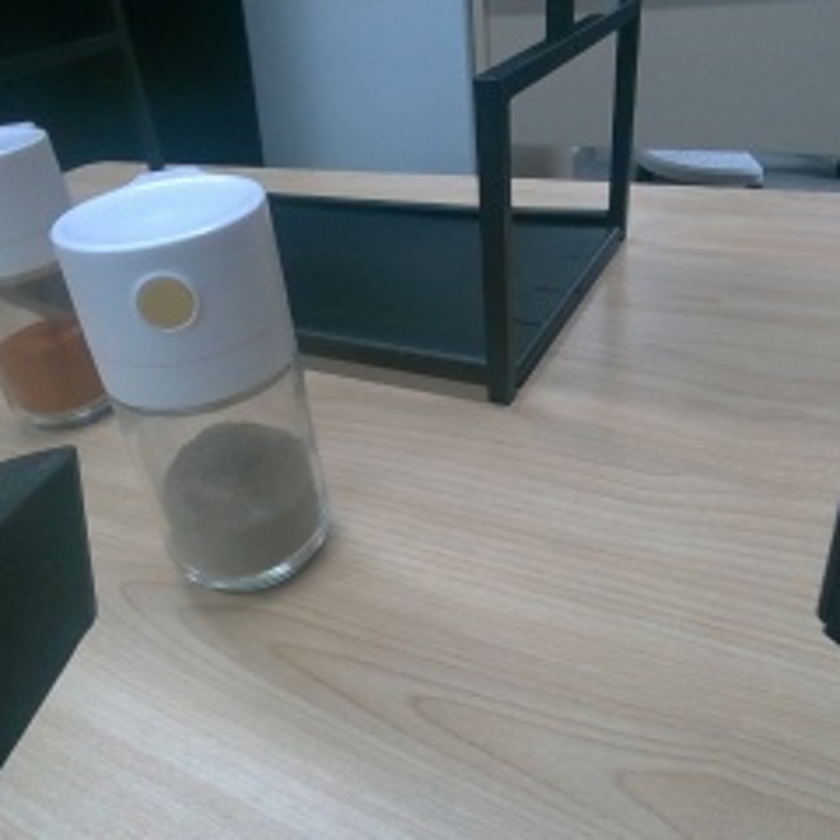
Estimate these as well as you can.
**Before I pick it up, is the brown shaker wider than 0.2 m?**
No.

**How far is the brown shaker from where the picture was taken?**
About 0.246 m.

**how long the brown shaker is?**
About 0.156 m.

